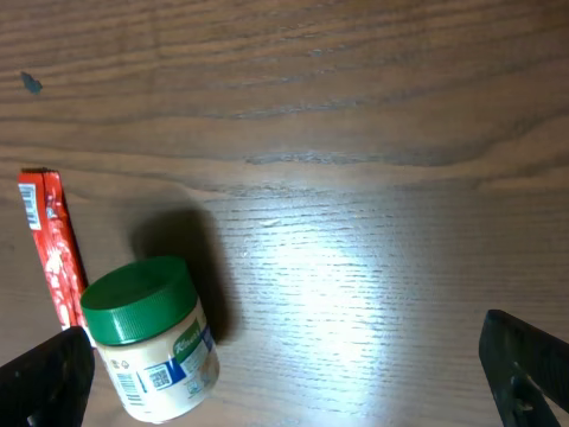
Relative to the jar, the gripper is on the right.
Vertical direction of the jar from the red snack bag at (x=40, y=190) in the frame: down
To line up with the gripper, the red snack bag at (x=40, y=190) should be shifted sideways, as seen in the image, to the right.
